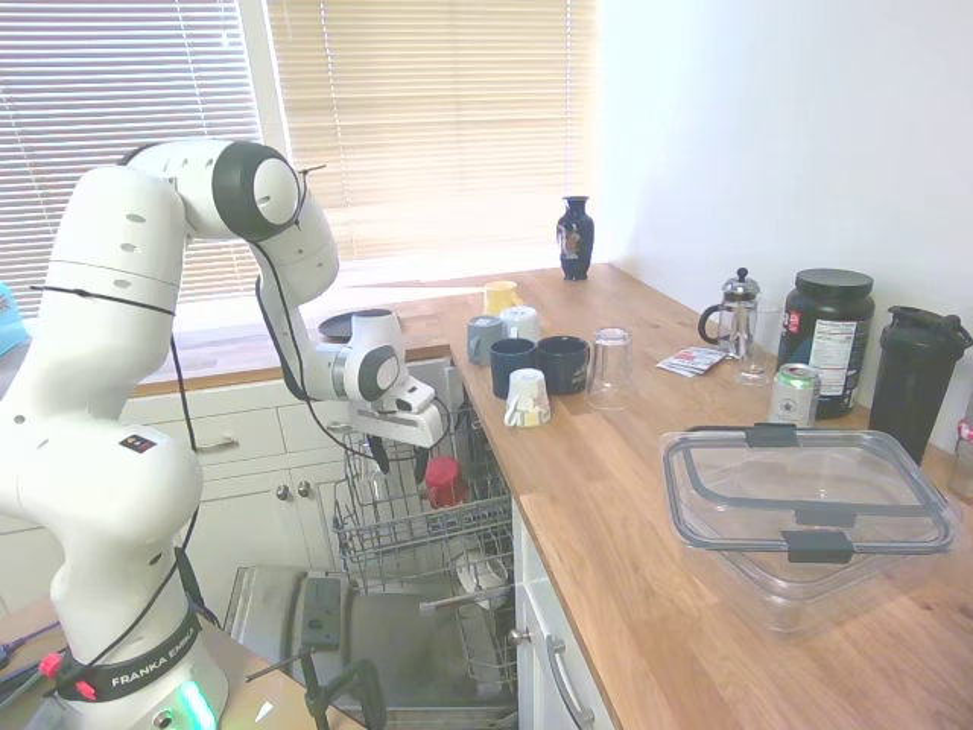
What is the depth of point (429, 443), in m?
1.08
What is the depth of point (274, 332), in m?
0.92
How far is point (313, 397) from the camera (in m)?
0.99
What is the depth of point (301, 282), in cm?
80.1
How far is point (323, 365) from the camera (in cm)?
95.9
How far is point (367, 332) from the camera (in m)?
0.99
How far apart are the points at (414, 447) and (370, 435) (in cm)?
10.5
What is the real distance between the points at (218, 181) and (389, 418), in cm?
58.7
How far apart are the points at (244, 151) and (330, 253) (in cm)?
21.2
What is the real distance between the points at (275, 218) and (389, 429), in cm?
55.8
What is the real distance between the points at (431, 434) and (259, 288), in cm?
38.8
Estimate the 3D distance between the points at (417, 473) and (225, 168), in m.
0.69
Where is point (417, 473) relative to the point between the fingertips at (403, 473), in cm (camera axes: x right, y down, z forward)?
3.1, -0.7, -3.7
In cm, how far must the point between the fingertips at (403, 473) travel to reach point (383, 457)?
5.2
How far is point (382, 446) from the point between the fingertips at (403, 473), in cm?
6.9
